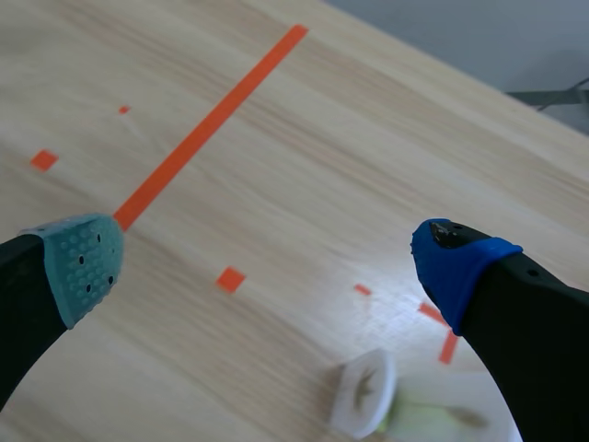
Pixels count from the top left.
In this picture, how far from the camera is the blurred white card at (x=363, y=397) in mm?
Answer: 242 millimeters
When you look at this photo, can you tell me which of the two, the surface at (x=180, y=304) or the surface at (x=321, y=14), is positioned farther away from the camera that took it?
Answer: the surface at (x=321, y=14)
What's the camera-distance offset of the surface at (x=421, y=40) beyond the surface at (x=476, y=183) in mm?
Answer: 744 millimeters
closest to cam between the surface at (x=324, y=215) and the surface at (x=356, y=402)?
Answer: the surface at (x=356, y=402)
In the actual world, the blurred white card at (x=363, y=397) is how far from the surface at (x=421, y=40) in mm?
Answer: 1196 millimeters
